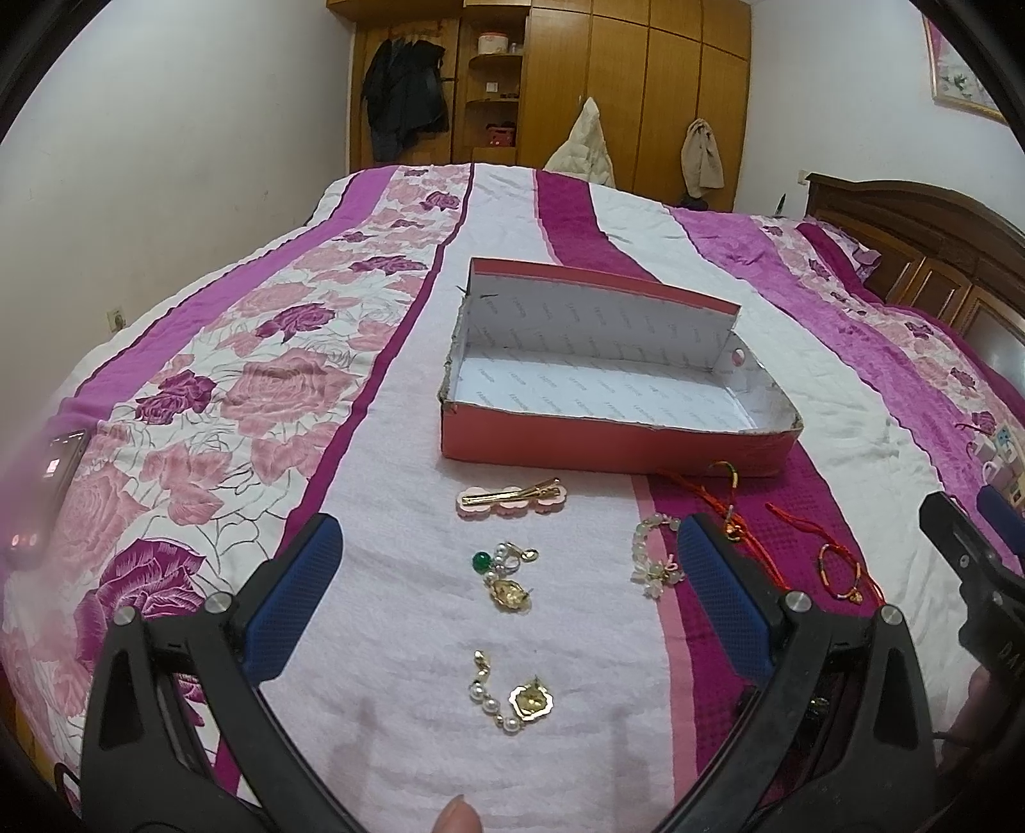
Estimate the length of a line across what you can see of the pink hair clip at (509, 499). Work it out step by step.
True size ≈ 6.7 cm
Edge pixels: (456, 505), (566, 494)
Size in the image = √((566 − 456)² + (505 − 494)²) = 111 px
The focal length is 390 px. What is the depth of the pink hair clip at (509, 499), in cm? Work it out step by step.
Distance = focal length × true size ÷ size in the image = 390 × 6.7 ÷ 111 = 23.5 cm
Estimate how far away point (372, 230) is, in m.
0.778
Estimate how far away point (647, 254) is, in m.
0.828
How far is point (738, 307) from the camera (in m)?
0.332
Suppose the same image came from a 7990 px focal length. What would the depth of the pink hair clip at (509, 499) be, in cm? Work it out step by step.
Distance = focal length × true size ÷ size in the image = 7990 × 6.7 ÷ 111 = 482.3 cm
